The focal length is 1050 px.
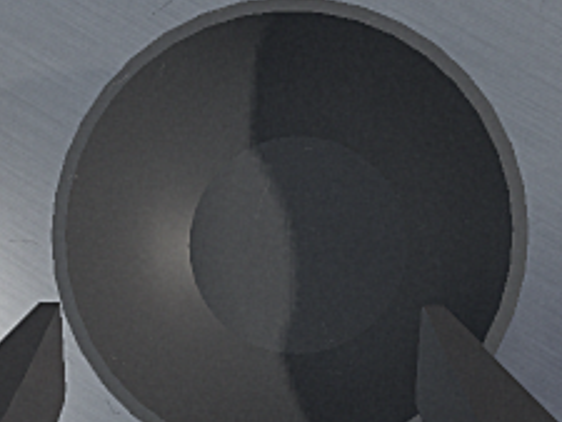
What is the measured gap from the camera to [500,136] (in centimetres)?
20.9

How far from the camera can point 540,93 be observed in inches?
9.75

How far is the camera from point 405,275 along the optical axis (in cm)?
24.2

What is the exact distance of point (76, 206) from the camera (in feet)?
0.72

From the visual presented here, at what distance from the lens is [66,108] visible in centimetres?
25.9

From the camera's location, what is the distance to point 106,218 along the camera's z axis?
0.23 meters

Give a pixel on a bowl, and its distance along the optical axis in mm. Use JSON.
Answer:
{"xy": [283, 230], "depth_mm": 246}

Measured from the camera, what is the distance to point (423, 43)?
0.21 metres
